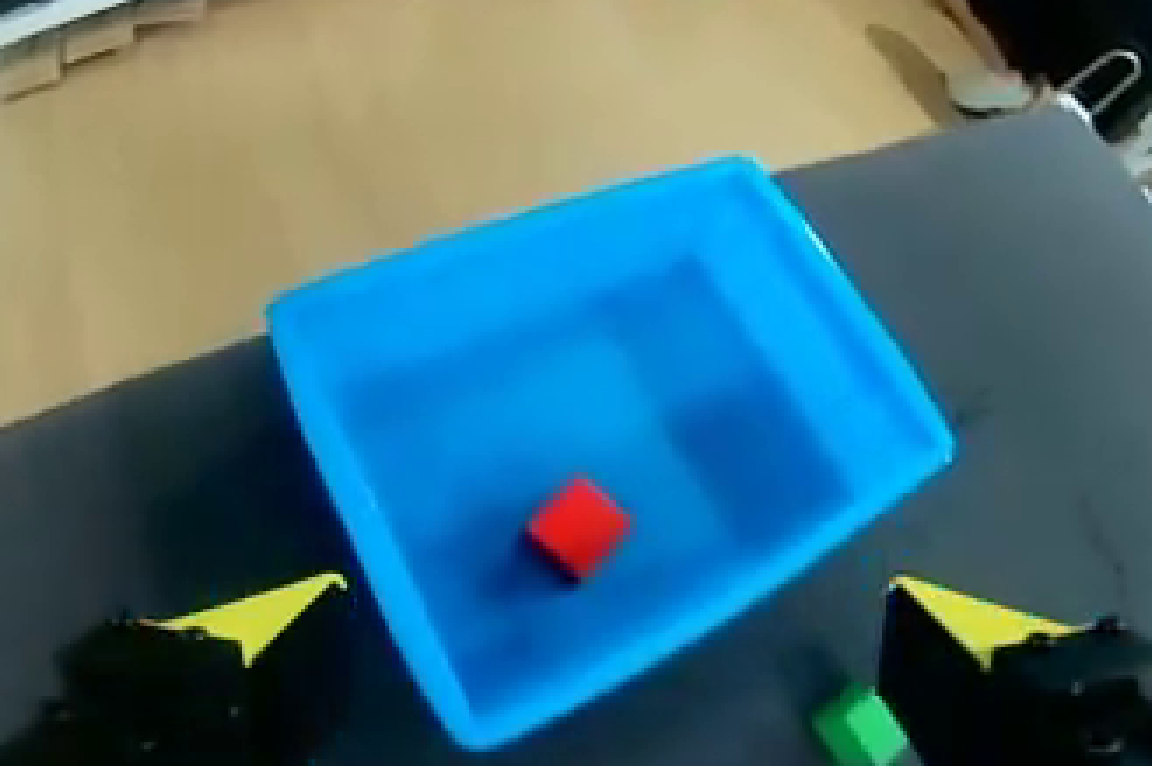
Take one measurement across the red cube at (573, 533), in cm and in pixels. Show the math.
Real size ≈ 3.2 cm
Edges: (548, 558), (608, 499)
Apparent size = sqrt((608 - 548)^2 + (558 - 499)^2) = 84 px
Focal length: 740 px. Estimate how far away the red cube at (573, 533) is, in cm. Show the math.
Depth = focal length * real size / apparent size = 740 * 3.2 / 84 = 28.2 cm
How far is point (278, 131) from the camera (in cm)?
127.0
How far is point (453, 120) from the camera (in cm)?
138.8
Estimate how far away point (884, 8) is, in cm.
210.3
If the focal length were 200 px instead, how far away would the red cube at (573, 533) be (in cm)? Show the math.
Depth = focal length * real size / apparent size = 200 * 3.2 / 84 = 7.6 cm
